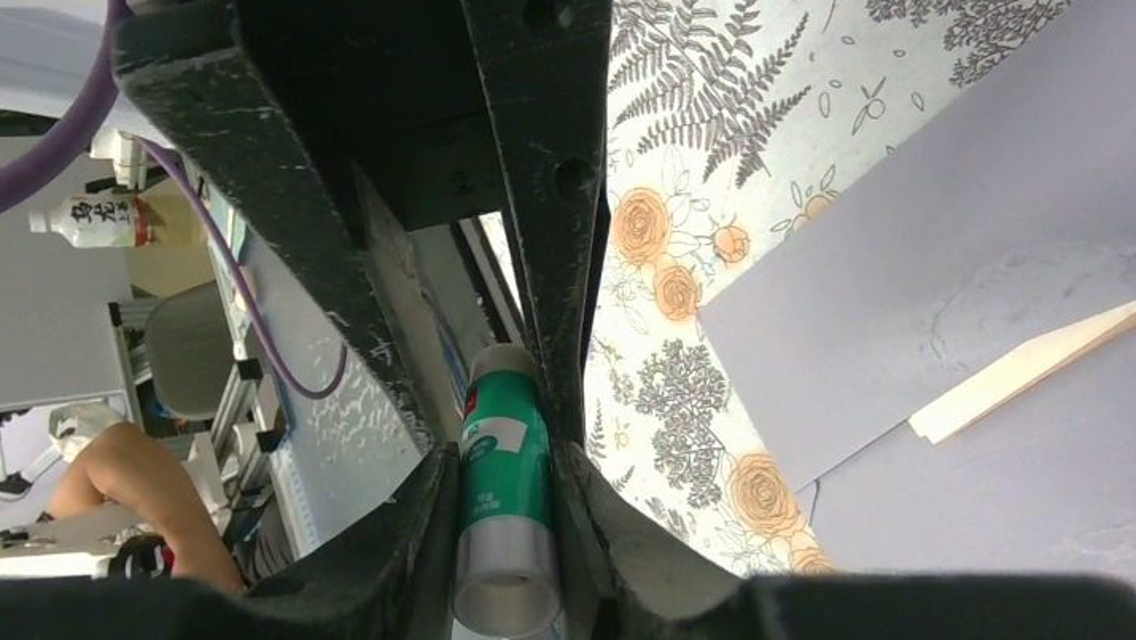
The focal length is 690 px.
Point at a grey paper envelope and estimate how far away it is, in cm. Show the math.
Position in the image: (999, 234)
Edge pixels: (909, 140), (1059, 326)
Span in the image = sqrt((1059 - 909)^2 + (326 - 140)^2) = 239 px
True span: about 8.1 cm
Depth = focal length * true span / span in the image = 690 * 8.1 / 239 = 23.4 cm
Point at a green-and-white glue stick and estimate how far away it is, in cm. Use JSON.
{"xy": [508, 597], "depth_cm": 11.7}
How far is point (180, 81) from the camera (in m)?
0.102
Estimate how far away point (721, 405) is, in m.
0.329
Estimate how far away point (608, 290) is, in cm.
38.0
